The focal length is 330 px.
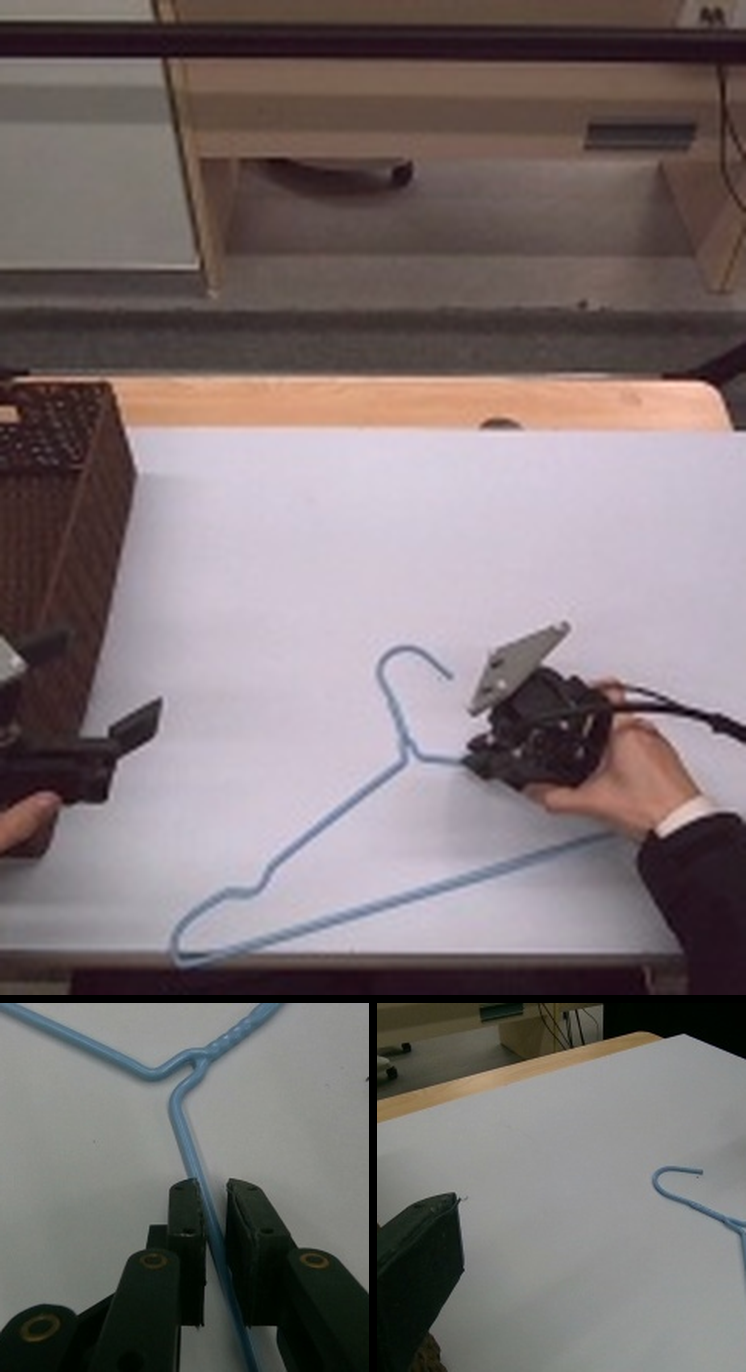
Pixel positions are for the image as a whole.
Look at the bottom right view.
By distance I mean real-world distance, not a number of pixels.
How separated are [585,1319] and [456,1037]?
2.23 meters

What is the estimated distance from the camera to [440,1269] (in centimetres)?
8.3

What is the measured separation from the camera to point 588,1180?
1.106 ft

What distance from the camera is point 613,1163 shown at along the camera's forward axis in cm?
35.6

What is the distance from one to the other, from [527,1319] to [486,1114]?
0.27 m

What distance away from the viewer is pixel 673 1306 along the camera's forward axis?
0.24 metres

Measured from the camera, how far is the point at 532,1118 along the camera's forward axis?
0.42 m

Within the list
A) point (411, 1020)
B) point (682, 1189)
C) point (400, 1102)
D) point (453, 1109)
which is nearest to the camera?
point (682, 1189)

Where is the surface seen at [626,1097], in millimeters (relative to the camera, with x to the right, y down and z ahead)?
(91, -125, 459)

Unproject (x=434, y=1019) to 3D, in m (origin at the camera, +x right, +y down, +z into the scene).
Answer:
(-0.496, -0.661, 1.324)

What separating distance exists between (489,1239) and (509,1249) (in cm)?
2.1

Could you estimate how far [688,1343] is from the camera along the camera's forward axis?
22.1 centimetres

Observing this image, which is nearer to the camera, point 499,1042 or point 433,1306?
point 433,1306

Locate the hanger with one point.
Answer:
(711, 1213)

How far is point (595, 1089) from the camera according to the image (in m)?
0.47

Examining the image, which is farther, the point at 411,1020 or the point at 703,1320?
the point at 411,1020

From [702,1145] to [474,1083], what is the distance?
0.34 meters

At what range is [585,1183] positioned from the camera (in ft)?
1.09
